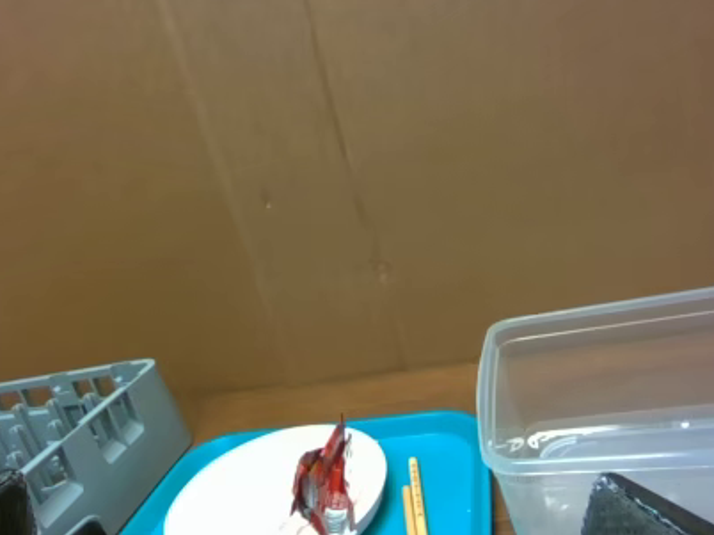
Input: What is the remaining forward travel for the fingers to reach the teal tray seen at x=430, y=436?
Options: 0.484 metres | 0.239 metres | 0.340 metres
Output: 0.340 metres
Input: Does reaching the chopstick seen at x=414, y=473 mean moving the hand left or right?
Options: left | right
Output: right
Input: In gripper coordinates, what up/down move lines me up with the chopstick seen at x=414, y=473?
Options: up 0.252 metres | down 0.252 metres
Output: down 0.252 metres
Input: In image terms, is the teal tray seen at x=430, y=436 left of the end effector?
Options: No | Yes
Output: No
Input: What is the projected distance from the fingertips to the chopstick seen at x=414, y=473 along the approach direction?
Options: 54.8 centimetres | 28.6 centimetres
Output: 28.6 centimetres
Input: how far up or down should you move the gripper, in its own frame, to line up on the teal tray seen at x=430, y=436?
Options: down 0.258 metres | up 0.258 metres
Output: down 0.258 metres
